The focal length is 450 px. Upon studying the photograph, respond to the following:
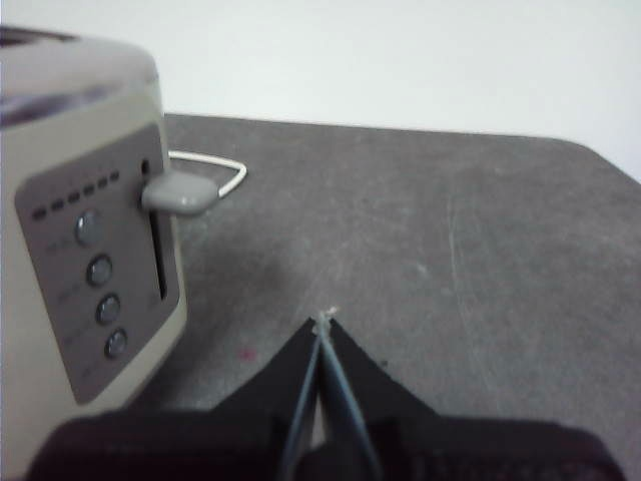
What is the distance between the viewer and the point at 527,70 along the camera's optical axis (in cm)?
69.0

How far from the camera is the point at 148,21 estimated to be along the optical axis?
651 mm

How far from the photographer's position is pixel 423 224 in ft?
1.50

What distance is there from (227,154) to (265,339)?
342mm

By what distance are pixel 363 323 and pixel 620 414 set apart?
0.17 metres

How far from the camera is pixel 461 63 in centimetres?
68.5

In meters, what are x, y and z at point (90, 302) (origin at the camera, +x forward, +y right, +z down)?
(0.187, -0.098, 0.026)

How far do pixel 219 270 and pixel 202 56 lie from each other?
441 millimetres

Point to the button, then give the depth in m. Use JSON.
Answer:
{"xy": [99, 271], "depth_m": 0.188}

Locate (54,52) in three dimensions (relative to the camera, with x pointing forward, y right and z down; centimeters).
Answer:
(18.2, -11.0, -7.5)

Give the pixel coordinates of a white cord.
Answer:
(239,168)

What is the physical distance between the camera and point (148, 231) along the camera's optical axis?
0.709 ft

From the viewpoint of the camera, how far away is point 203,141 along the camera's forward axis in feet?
2.03

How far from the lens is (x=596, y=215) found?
0.50 meters

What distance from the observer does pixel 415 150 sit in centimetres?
64.5

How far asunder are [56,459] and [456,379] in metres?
0.27

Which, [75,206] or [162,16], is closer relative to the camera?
[75,206]

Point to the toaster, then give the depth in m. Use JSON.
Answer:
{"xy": [85, 210], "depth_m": 0.174}

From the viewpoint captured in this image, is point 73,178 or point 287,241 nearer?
point 73,178

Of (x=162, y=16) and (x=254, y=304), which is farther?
(x=162, y=16)
